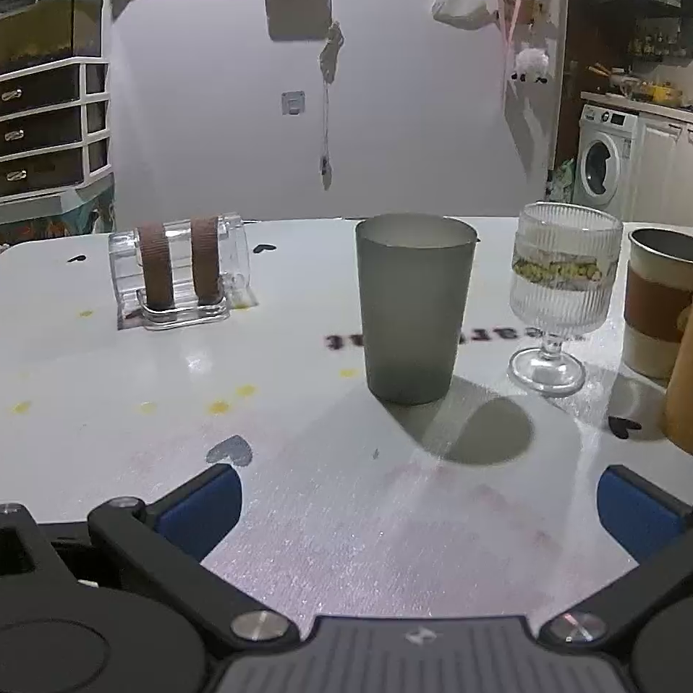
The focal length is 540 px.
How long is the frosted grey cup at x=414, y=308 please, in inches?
5.1 inches.
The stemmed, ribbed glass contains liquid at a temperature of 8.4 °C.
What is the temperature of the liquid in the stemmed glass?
8.4 °C
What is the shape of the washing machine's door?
The washing machine's door is round.
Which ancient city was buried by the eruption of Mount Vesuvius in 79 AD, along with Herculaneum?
The ancient city of Pompeii was buried by that eruption.
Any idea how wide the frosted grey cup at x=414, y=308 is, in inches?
2.6 inches.
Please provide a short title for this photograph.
Drinkware Before a Robotic Gripper
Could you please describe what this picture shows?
A gripper with blue-padded fingers faces a white tabletop holding several cups and a clear object with two brown bands, with a pale wall and part of a kitchen in the background.
